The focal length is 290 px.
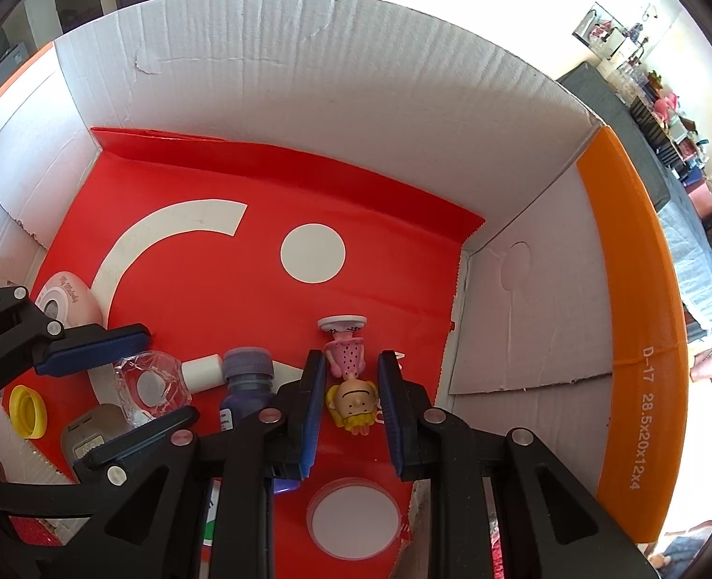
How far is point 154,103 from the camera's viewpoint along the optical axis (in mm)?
95

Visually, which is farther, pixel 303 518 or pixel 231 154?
pixel 231 154

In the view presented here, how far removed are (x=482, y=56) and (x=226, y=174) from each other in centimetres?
12.9

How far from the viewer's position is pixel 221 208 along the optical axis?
13.0cm

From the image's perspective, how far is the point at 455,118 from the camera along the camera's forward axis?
8.6 cm

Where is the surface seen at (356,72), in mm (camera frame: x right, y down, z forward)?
(1, -74, 80)

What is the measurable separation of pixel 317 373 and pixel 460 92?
0.11 metres

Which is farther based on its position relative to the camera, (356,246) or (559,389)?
(356,246)

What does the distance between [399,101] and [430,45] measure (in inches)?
1.00

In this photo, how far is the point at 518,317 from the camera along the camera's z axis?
0.10 metres

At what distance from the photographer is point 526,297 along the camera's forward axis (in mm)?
95

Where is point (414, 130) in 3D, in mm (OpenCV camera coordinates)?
(22, -60, 96)

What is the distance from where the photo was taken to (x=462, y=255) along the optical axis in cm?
14.3

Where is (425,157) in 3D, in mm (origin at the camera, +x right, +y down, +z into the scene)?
(28, -53, 107)

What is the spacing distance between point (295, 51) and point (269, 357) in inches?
4.42

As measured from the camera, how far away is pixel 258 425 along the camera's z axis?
6.9 cm

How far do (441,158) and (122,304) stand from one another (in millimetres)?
158

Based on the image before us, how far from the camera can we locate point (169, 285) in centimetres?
11.5

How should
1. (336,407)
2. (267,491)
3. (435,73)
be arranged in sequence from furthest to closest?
(336,407), (435,73), (267,491)

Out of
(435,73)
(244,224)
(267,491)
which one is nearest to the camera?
(267,491)

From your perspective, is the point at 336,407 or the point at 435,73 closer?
the point at 435,73

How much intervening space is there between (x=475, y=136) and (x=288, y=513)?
0.17 m

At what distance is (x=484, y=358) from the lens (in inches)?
4.32
